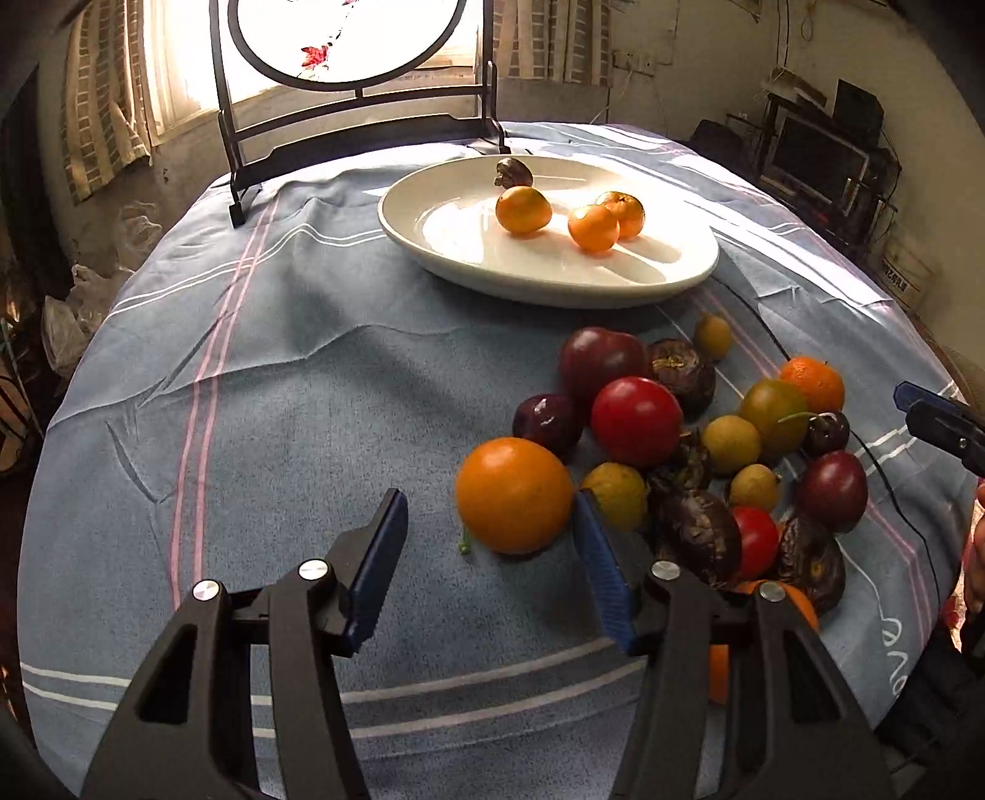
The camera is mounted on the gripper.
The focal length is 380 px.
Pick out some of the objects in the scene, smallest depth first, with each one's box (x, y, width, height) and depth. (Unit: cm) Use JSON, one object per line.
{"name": "red tomato", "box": [732, 506, 48, 75], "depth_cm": 10.2}
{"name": "orange fruit", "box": [455, 438, 119, 116], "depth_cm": 10.5}
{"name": "red tomato", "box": [590, 377, 93, 91], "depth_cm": 12.0}
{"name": "orange fruit", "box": [568, 205, 52, 49], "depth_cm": 22.9}
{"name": "orange fruit", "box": [495, 186, 58, 49], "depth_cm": 23.8}
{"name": "orange fruit", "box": [595, 191, 50, 50], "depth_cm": 24.5}
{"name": "white oval plate", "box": [378, 155, 340, 153], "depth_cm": 27.8}
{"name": "black metal stand", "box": [209, 0, 301, 227], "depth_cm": 34.6}

